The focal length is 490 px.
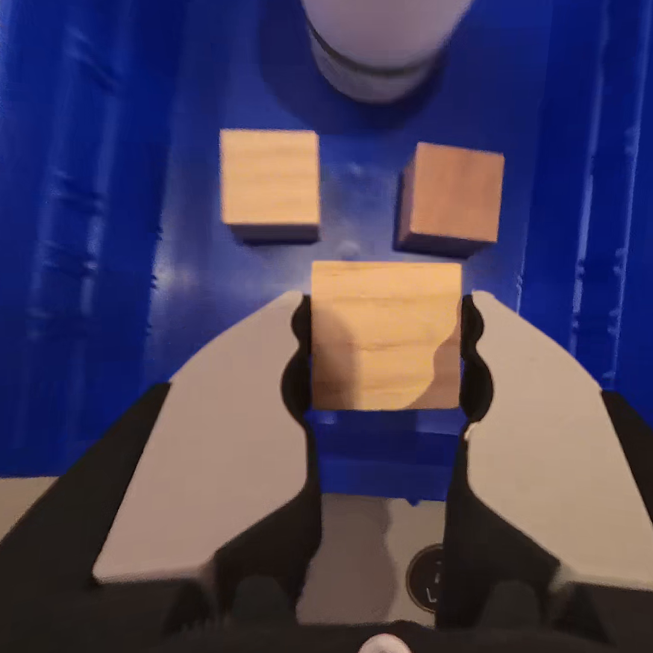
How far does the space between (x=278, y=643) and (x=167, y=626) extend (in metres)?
0.015

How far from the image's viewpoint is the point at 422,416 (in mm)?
242

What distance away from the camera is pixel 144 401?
0.093 metres

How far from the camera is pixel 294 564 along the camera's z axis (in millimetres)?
75

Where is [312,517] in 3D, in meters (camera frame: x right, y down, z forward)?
(-0.001, 0.029, 0.074)

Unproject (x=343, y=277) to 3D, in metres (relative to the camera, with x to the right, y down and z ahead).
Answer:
(0.005, -0.012, 0.123)

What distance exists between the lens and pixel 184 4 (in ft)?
0.794

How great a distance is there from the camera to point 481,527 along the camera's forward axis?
6.6cm

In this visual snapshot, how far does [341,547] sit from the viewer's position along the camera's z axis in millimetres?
243

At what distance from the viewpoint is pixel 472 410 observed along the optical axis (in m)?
0.100

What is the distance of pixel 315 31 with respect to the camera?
210mm

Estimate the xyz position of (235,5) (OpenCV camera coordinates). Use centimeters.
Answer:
(-4.1, -15.7, 24.8)

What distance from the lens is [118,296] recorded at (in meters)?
0.216
